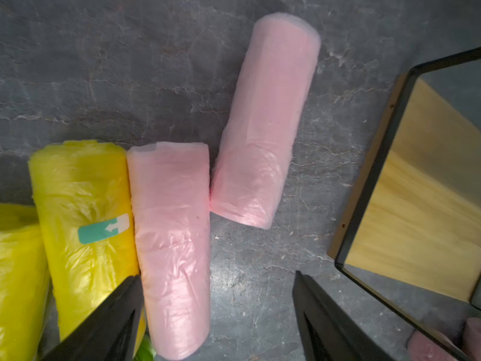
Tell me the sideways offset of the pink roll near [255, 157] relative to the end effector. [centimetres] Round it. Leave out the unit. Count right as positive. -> 3
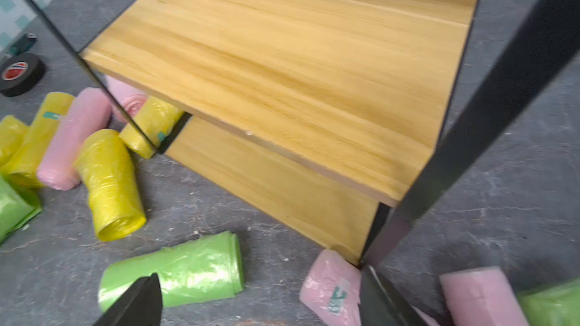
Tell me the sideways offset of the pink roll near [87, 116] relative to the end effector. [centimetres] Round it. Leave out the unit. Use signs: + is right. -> -25
